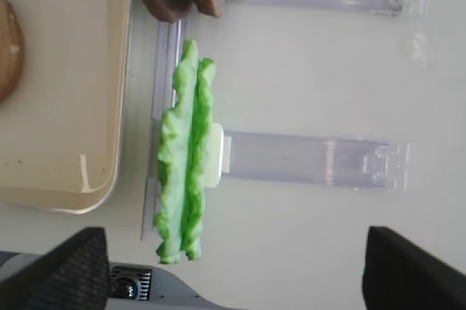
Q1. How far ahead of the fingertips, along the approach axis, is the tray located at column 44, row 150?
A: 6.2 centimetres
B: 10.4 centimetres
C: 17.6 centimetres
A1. C

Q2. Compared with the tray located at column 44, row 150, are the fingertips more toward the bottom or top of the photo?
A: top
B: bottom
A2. B

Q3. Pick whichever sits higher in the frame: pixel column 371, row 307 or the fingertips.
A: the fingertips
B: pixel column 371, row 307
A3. A

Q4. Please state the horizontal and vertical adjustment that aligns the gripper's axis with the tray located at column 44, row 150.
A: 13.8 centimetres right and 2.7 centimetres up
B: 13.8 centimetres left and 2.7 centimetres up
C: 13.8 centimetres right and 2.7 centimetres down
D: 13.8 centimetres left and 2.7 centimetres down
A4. D

